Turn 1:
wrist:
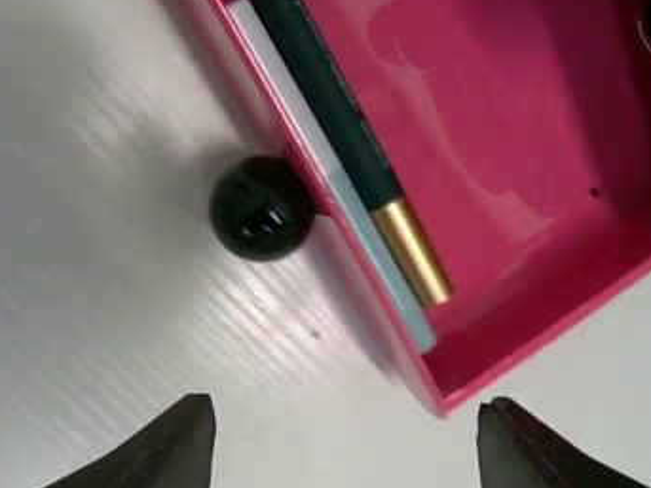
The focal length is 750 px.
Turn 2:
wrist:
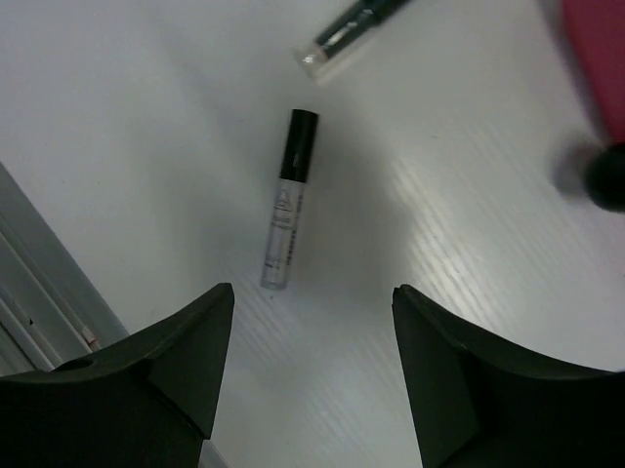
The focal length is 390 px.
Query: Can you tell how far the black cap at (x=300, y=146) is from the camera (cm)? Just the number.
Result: 18.5
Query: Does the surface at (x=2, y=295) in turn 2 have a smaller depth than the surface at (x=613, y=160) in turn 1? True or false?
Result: True
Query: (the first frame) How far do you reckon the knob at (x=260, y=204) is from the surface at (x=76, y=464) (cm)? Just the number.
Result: 10.4
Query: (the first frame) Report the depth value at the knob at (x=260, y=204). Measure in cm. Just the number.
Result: 20.7
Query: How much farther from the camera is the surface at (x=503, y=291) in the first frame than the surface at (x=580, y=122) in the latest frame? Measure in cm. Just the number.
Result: 8.1
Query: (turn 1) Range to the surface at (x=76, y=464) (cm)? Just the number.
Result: 23.3
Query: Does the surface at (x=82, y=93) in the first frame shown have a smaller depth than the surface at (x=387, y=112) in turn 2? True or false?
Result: False
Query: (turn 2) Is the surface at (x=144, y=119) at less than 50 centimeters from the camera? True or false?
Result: True
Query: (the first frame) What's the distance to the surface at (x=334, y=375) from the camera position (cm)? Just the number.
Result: 26.0
